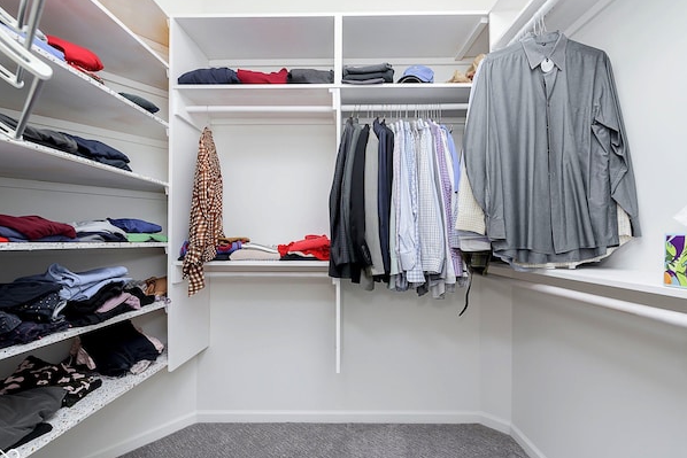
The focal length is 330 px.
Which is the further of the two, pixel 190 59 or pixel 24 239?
pixel 190 59

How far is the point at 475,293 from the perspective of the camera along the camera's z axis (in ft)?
6.72

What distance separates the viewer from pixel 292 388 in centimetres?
206

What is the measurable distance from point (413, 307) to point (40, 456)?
1.96 m

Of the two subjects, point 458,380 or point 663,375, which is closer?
point 663,375

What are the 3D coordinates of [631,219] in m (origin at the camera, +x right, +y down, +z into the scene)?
(1.00, -0.03, 1.13)

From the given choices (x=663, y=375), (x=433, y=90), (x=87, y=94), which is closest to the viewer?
(x=663, y=375)

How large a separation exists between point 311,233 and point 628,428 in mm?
1672

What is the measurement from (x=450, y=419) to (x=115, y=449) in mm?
1874

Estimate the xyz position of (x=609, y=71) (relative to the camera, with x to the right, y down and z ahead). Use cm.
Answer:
(96, -57, 119)

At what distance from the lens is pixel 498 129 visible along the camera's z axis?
1228 millimetres

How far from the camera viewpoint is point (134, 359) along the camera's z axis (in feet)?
5.06

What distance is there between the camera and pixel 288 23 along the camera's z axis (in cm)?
175

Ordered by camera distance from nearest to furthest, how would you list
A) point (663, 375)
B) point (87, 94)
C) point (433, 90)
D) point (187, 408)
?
1. point (663, 375)
2. point (87, 94)
3. point (433, 90)
4. point (187, 408)

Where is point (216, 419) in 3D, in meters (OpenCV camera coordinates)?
(-0.79, 1.19, 2.04)

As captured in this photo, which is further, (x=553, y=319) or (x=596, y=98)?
(x=553, y=319)

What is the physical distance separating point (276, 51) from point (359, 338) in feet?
6.06

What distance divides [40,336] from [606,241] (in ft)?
6.27

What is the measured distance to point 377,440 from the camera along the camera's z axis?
185cm

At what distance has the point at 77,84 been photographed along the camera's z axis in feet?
4.18

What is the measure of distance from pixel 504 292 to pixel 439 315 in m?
0.41

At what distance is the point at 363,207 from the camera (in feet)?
4.91

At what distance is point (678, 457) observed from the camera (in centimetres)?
99
